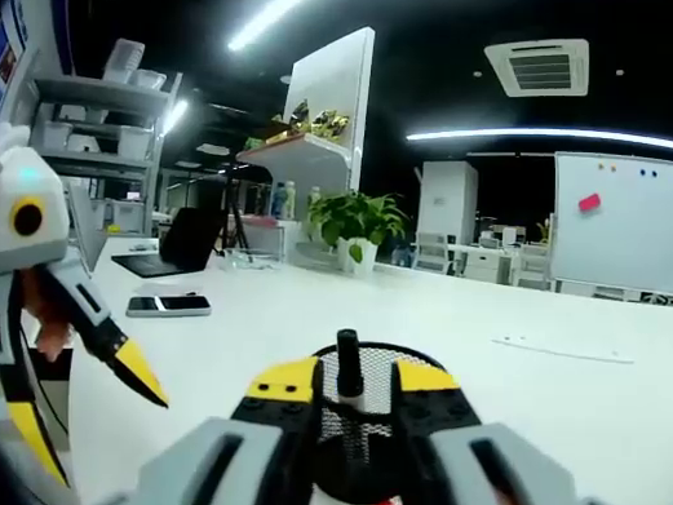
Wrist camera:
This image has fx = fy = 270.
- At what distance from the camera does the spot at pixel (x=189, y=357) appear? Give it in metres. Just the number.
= 0.299
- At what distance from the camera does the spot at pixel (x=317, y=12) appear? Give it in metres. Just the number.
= 1.653
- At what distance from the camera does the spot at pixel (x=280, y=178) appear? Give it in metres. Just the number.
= 1.575
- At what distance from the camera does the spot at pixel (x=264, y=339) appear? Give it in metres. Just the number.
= 0.401
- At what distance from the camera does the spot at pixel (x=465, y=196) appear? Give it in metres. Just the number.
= 4.776
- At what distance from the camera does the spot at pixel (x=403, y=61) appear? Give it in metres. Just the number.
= 2.216
